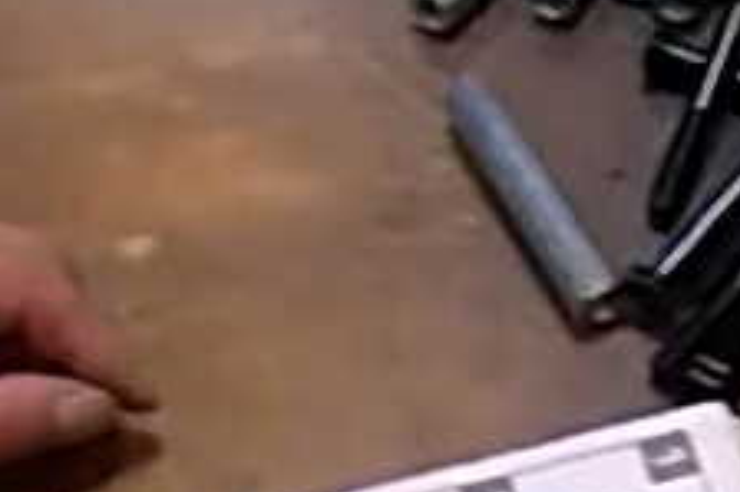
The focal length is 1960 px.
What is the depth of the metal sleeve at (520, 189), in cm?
54.7
